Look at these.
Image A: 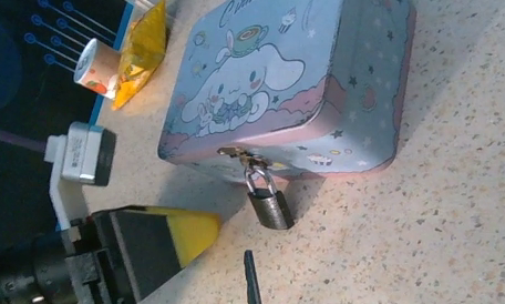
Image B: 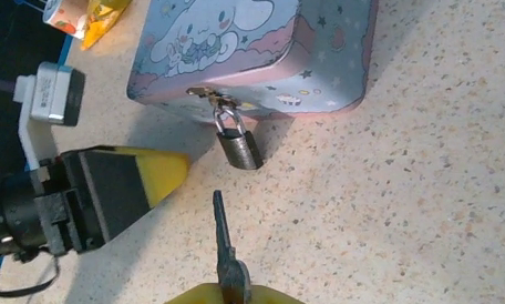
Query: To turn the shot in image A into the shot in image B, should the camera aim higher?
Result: no
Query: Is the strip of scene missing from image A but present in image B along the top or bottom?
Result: bottom
